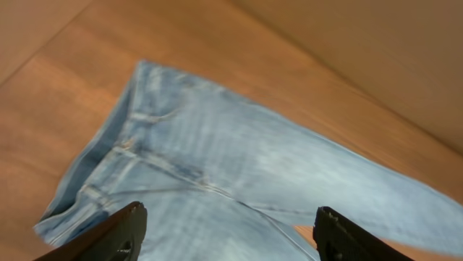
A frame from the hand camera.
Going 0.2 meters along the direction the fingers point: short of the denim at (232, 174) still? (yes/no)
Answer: Yes.
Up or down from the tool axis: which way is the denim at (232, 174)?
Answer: Down.
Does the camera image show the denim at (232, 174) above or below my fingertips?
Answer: Above.
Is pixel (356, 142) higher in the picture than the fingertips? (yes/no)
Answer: Yes.
